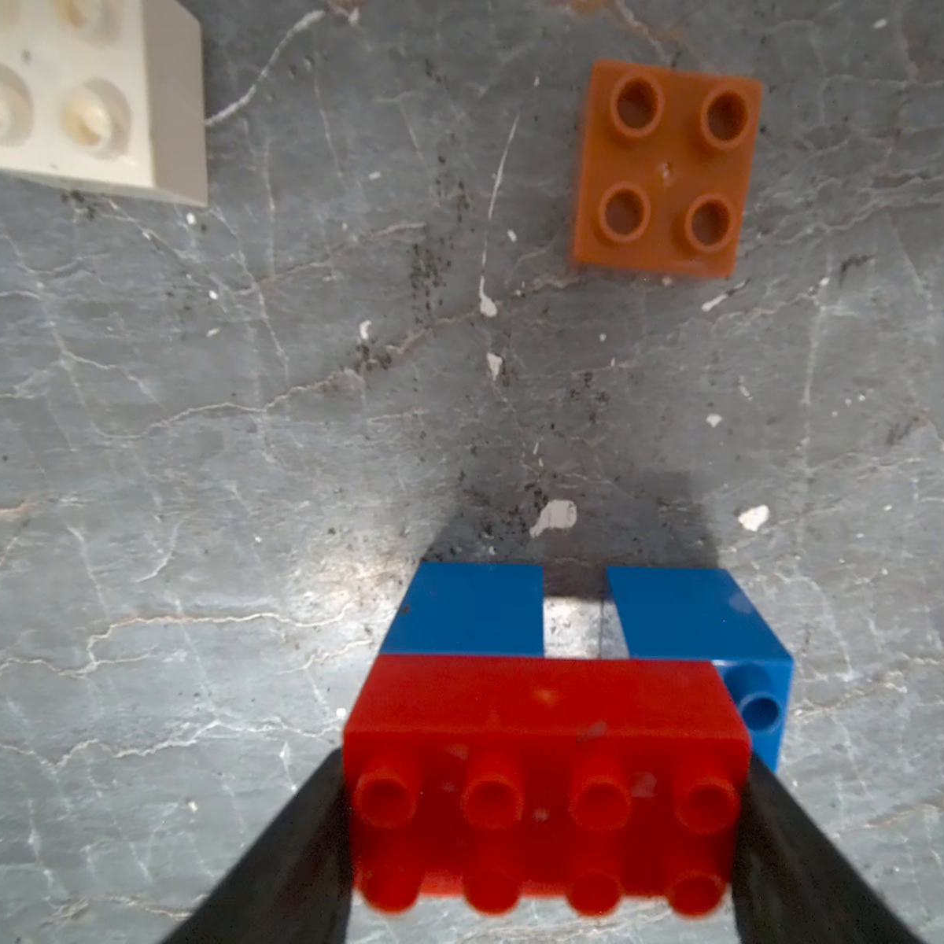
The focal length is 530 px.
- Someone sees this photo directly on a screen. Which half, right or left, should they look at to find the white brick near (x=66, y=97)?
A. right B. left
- B
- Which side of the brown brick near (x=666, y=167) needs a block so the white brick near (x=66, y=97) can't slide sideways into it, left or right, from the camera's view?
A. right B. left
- B
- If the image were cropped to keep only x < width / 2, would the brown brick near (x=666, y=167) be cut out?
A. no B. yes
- B
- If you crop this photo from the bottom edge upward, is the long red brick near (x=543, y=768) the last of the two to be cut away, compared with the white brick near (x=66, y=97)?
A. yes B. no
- B
